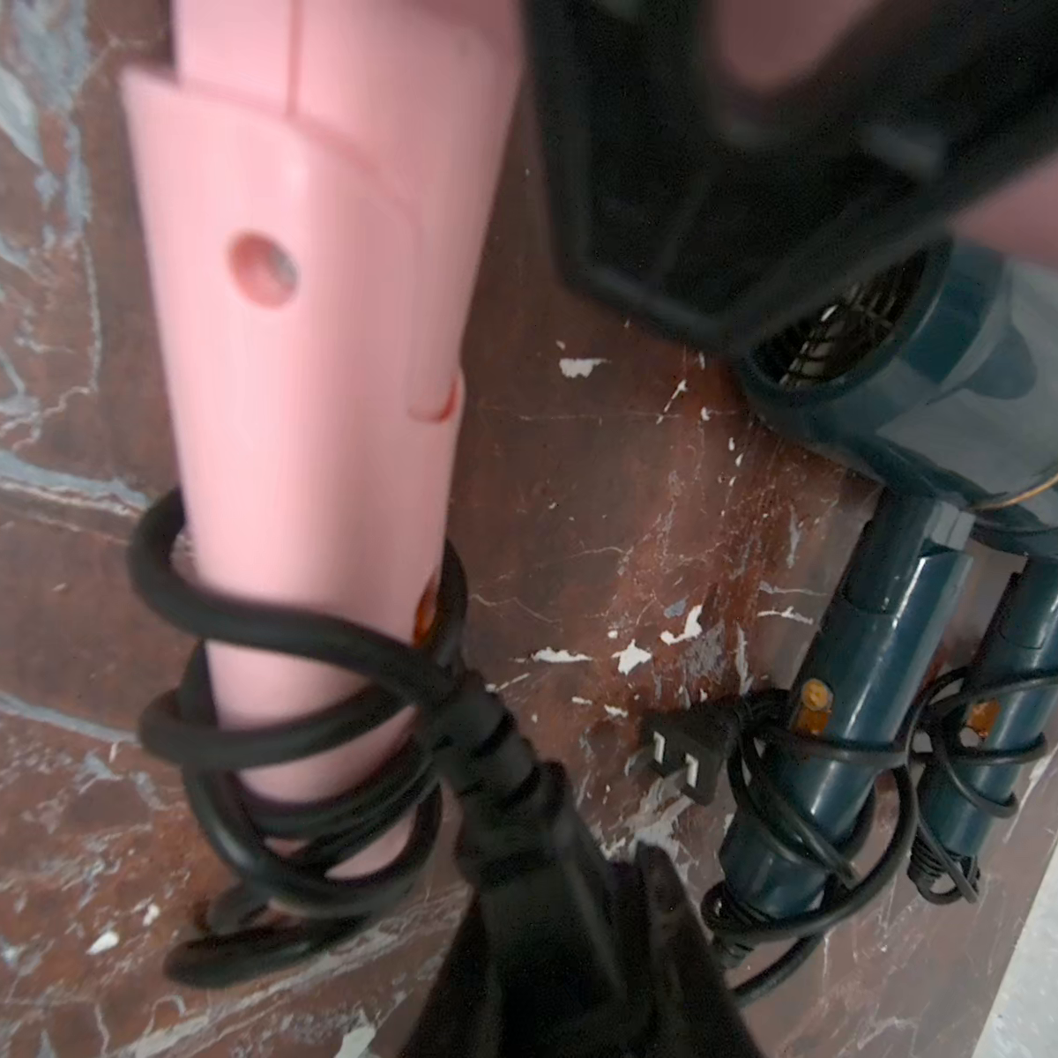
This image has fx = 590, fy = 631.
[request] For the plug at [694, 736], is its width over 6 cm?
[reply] nope
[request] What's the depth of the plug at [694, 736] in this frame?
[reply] Somewhere near 179 mm.
